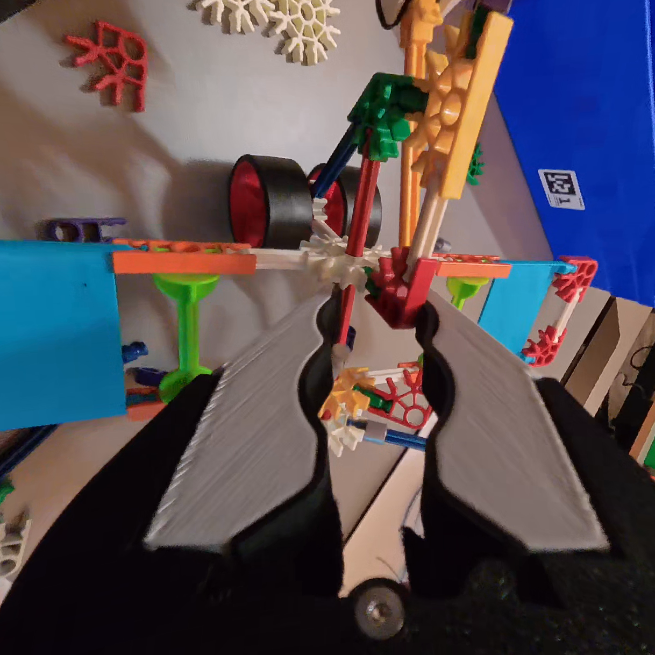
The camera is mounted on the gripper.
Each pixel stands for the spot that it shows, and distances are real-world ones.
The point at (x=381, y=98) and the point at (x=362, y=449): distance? 23 cm
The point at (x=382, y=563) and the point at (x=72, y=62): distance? 36 cm
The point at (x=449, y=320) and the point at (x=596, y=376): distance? 58 cm
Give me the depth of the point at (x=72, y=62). 16 cm
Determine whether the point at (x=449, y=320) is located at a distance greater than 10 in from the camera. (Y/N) N
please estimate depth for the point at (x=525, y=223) 35 cm
